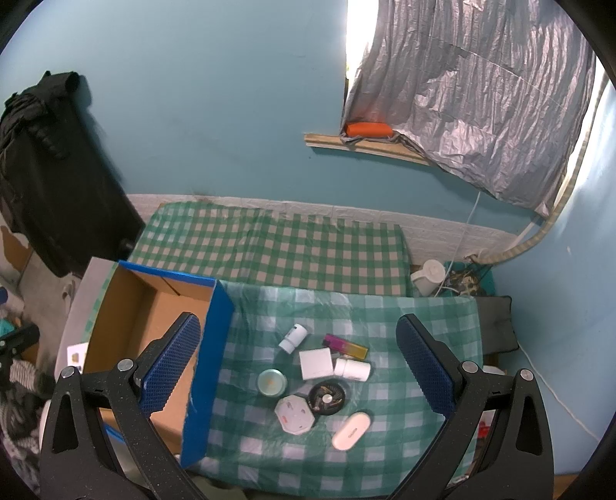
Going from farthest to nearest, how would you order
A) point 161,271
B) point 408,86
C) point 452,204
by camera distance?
point 452,204
point 408,86
point 161,271

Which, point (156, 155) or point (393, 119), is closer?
point (393, 119)

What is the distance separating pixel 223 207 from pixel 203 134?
36.8cm

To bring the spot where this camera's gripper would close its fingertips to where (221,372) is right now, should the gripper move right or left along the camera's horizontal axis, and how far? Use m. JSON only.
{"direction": "left", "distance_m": 0.137}

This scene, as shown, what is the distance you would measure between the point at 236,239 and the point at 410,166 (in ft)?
2.363

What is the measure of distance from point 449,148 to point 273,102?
573 mm

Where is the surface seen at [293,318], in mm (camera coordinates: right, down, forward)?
(-9, 128, 422)

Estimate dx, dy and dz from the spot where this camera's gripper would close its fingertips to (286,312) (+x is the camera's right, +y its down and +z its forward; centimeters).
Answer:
(-2.4, 8.2, 29.9)

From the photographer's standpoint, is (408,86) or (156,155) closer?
(408,86)

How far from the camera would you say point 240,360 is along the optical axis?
1.238 ft

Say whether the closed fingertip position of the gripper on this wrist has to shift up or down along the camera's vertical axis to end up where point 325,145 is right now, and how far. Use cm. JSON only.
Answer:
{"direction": "up", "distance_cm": 36.0}

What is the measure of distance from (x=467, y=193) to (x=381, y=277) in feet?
1.616

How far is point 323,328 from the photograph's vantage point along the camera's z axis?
41.1 cm

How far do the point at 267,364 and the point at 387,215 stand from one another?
2.555 ft

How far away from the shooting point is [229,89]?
0.581 m

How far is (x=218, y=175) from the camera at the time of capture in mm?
901

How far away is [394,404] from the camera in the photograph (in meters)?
0.323

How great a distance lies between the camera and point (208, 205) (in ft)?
3.379

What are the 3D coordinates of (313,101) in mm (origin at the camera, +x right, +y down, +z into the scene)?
(45, -428, 597)

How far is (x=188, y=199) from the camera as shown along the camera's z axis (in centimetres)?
104.1

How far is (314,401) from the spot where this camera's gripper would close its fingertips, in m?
0.277

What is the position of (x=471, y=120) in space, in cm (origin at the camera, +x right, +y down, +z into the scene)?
(55.6, -41.1, 52.7)

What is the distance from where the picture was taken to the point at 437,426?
0.930 ft

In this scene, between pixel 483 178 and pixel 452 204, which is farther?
pixel 452 204

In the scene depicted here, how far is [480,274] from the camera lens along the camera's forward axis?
1.085 m

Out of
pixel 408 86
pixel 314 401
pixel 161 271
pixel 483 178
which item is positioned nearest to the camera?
pixel 314 401

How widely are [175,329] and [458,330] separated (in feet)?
1.632
